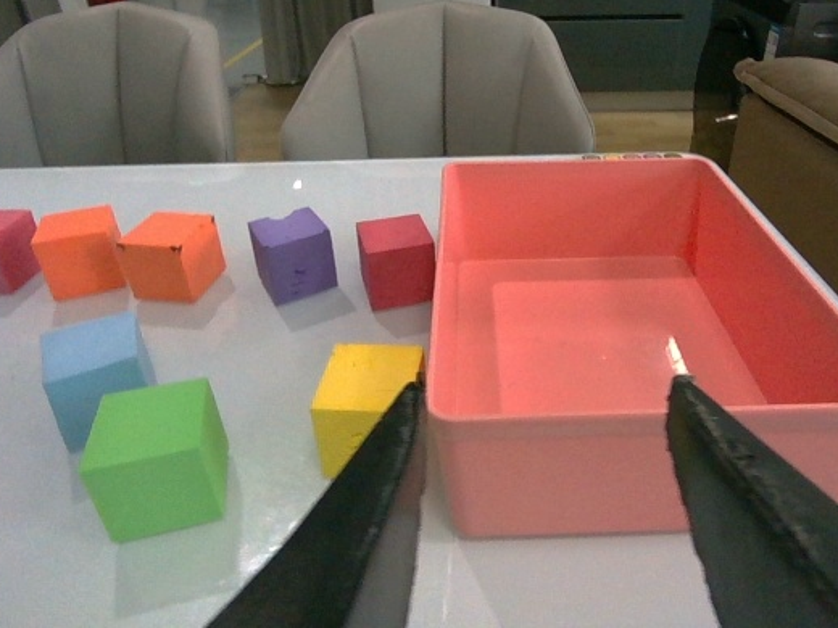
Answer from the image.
Prompt: To get the pink bin @ [592, 274] to the horizontal middle of the wrist-camera image, which way does it need to be moved sideways?
Response: left

Prompt: Direction check: does moving the pink bin @ [592, 274] to the block @ [155, 459] mean going left or right in the image?
Response: left

Prompt: Down or up in the picture: which way must the block @ [155, 459] go to end up at the pink bin @ [592, 274]?
Response: up

Prompt: Is the block @ [155, 459] too wide for a 5 in grip? (yes/no)
Response: no

Prompt: If a person carried the block @ [155, 459] to the pink bin @ [592, 274], would they be moving it farther from the camera or closer to the camera?
Response: farther

